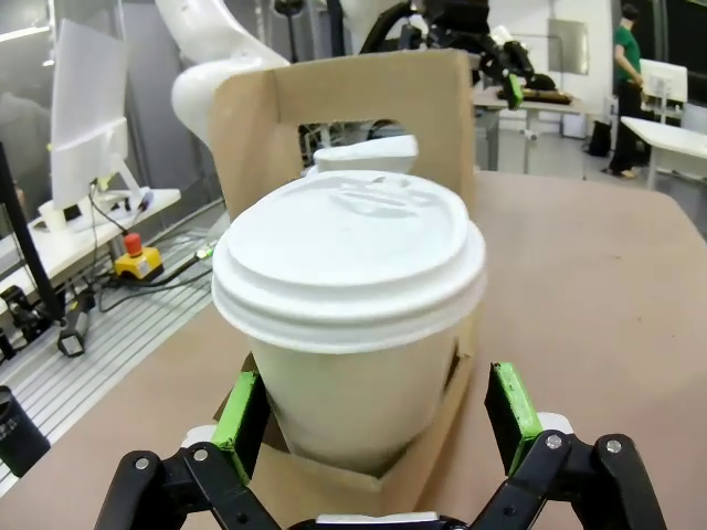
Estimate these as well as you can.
Roughly how far is pixel (206, 178) from pixel (526, 25) in the actual scene? Measure in m. Tell me briefly.
=> Approximately 4.80 m.
Roughly how far is pixel (640, 195) from pixel (158, 51) in the actual scene? Measure in m. Tell me briefly.
=> Approximately 3.98 m.
Roughly how far is pixel (265, 18) from pixel (472, 51) in the actual scene? Measure in m. Tell me briefly.
=> Approximately 4.01 m.
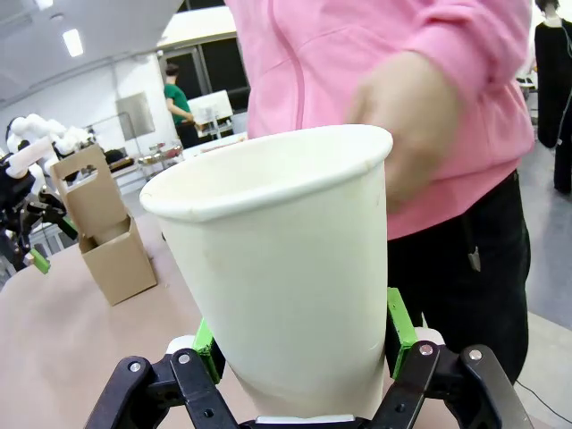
Roughly how far is pixel (47, 39) from pixel (49, 229) in the actual scene? Measure in m. Tell me briefly.
=> Approximately 2.81 m.
Roughly how far is pixel (166, 12) from pixel (29, 171) in the actual scene? Measure in m. Tell me briefly.
=> Approximately 4.38 m.
Roughly how far is pixel (133, 280) from pixel (535, 48) in the actual scene? Measure in m. Tell me briefly.
=> Approximately 2.91 m.
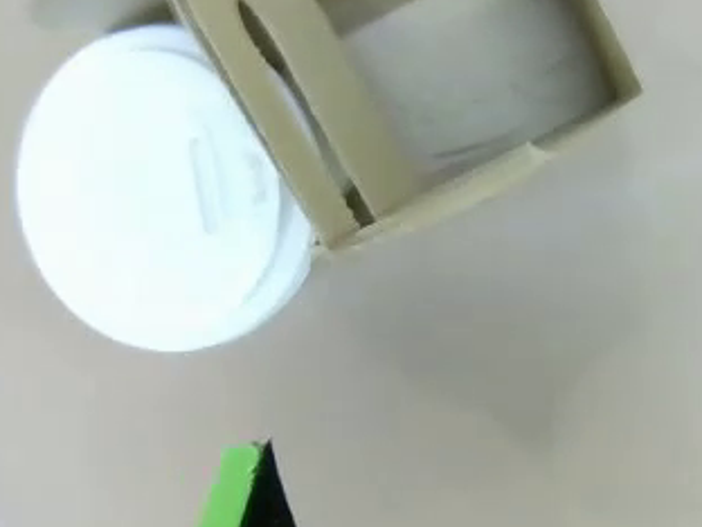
Roughly how far is pixel (95, 431) from pixel (178, 383) in the actual scene? Measure in m. Tell me briefly.
=> Approximately 0.06 m.
Roughly how far is pixel (698, 447) from pixel (187, 368) in the actual scene? Measure in m. Tell me briefly.
=> Approximately 0.26 m.
Roughly how far is pixel (203, 113) from pixel (178, 433) in the actual scene? Measure in m. Tell me briefly.
=> Approximately 0.25 m.
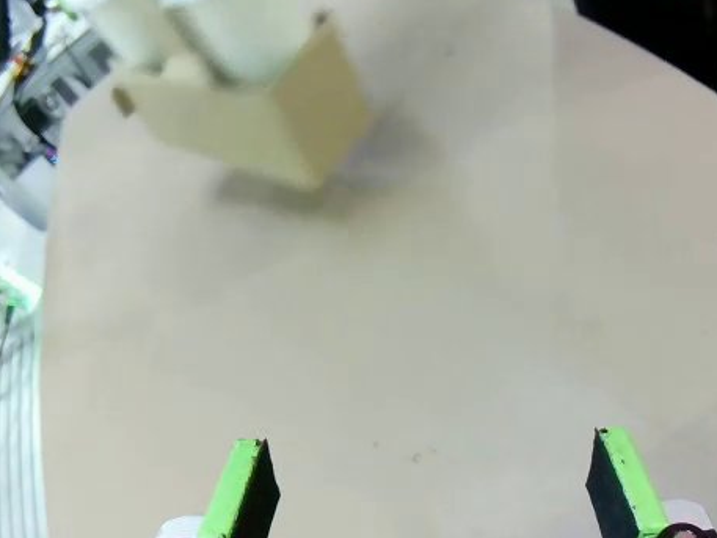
Roughly how far is pixel (317, 460) from pixel (211, 424) in the actual scene? Measure in m. Tell me briefly.
=> Approximately 0.09 m.
Roughly how far is pixel (458, 98) from pixel (546, 472) in the actual scene? Measure in m. Tell me briefly.
=> Approximately 0.31 m.
Roughly how far is pixel (576, 276) from pixel (382, 242) in the actual scene? Measure in m. Tell me briefly.
=> Approximately 0.14 m.
